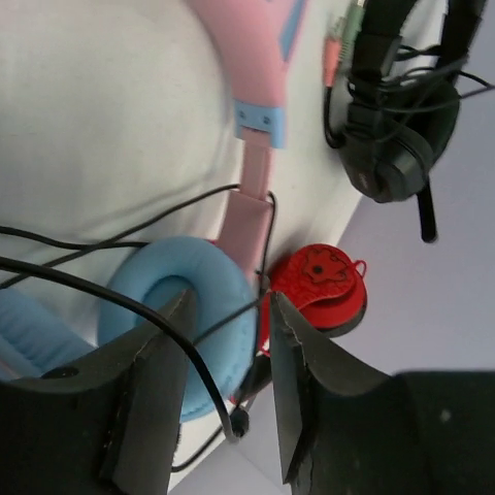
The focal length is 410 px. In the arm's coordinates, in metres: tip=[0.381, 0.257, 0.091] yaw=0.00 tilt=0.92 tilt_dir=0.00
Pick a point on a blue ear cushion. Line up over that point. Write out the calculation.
Blue ear cushion: at (19, 332)
Going straight down, the gripper lands at: (101, 212)
Offset right in the image: about -0.057 m
Offset up in the image: about 0.011 m (measured parallel to the ground, though from here the point appears below the landing spot)
Image right, in the arm's axes = (cos(yaw), sin(yaw)) = (cos(0.00), sin(0.00)) = (1.000, 0.000)
Image up, in the arm's axes = (-sin(yaw), cos(yaw)) = (0.000, 1.000)
Move = offset right * image right + offset up * image up = -0.057 * (1.000, 0.000) + 0.011 * (0.000, 1.000) = (-0.057, 0.011) m
New position = tip + move = (0.381, 0.257) + (-0.057, 0.011) = (0.324, 0.268) m
Distance to move = sqrt((-0.057)^2 + 0.011^2) = 0.058 m
Already lined up (within 0.02 m)? 0.058 >= 0.02, so no
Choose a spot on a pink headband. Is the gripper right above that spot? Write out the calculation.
Pink headband: at (253, 31)
Going straight down, the gripper lands at: (101, 212)
Offset right in the image: about 0.072 m
Offset up in the image: about 0.059 m
Image right, in the arm's axes = (cos(yaw), sin(yaw)) = (cos(0.00), sin(0.00)) = (1.000, 0.000)
Image up, in the arm's axes = (-sin(yaw), cos(yaw)) = (0.000, 1.000)
Move = offset right * image right + offset up * image up = 0.072 * (1.000, 0.000) + 0.059 * (0.000, 1.000) = (0.072, 0.059) m
New position = tip + move = (0.381, 0.257) + (0.072, 0.059) = (0.453, 0.316) m
Distance to move = sqrt(0.072^2 + 0.059^2) = 0.093 m
Lined up (within 0.02 m)? 0.093 >= 0.02, so no
